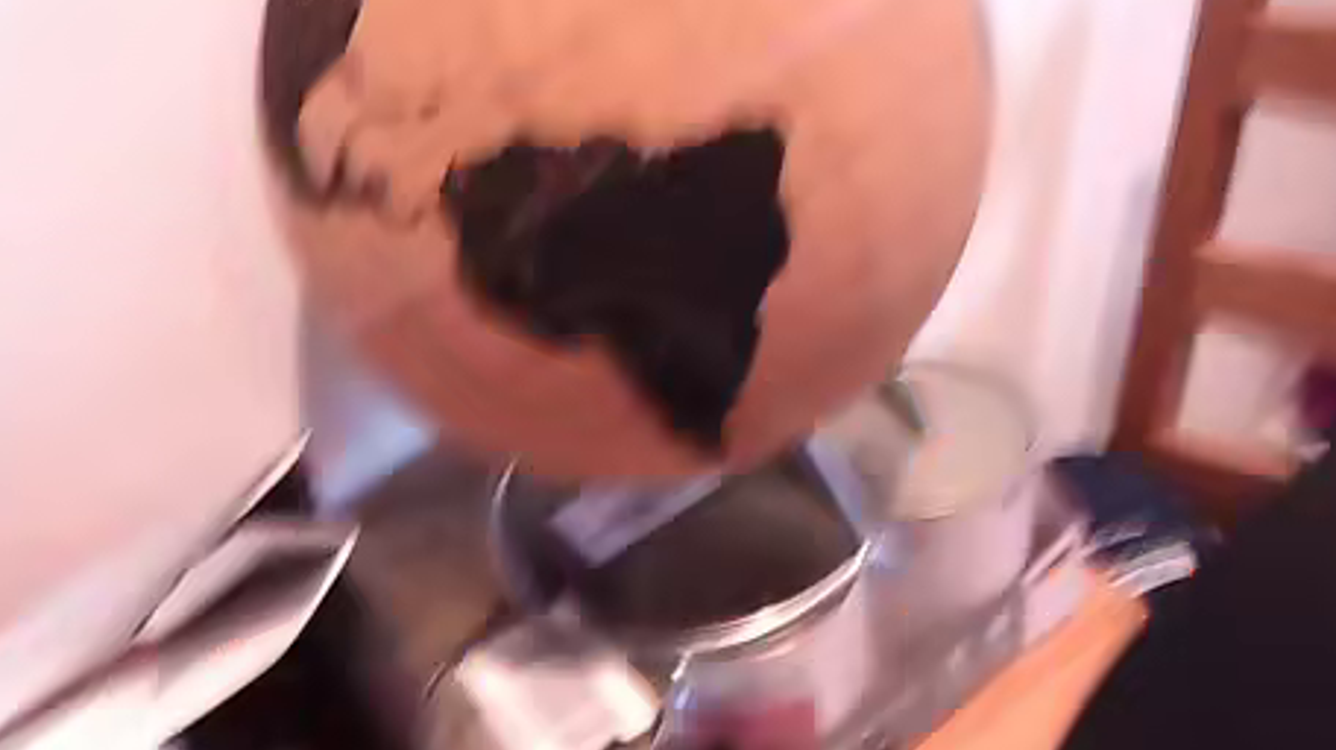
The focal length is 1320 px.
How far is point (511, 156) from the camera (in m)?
0.35
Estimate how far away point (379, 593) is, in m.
0.57
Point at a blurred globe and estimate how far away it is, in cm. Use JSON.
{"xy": [628, 112], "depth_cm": 34.6}
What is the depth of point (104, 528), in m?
0.59
